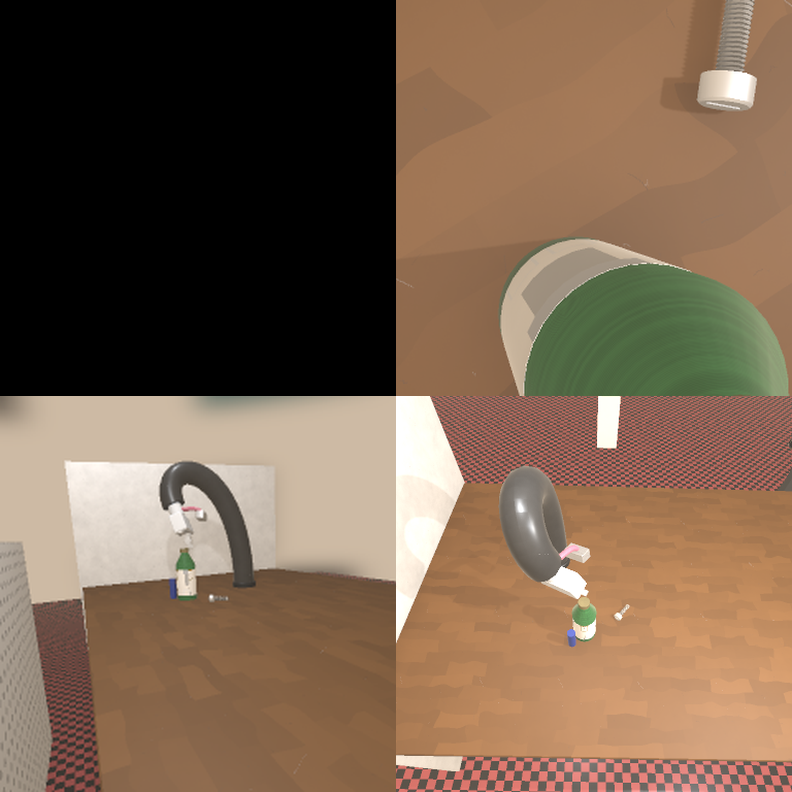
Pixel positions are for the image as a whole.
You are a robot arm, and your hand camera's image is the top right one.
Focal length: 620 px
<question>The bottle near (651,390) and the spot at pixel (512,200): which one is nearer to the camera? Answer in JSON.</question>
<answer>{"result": "bottle near (651,390)"}</answer>
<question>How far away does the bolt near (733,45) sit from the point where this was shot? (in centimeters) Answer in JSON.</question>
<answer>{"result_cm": 25.8}</answer>
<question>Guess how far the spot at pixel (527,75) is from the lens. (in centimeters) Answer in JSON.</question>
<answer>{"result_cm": 25.5}</answer>
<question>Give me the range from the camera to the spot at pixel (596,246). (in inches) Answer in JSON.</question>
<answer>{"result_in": 8.4}</answer>
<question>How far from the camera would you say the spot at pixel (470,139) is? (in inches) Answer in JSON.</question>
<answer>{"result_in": 9.9}</answer>
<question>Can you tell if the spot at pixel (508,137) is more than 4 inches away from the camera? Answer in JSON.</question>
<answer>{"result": true}</answer>
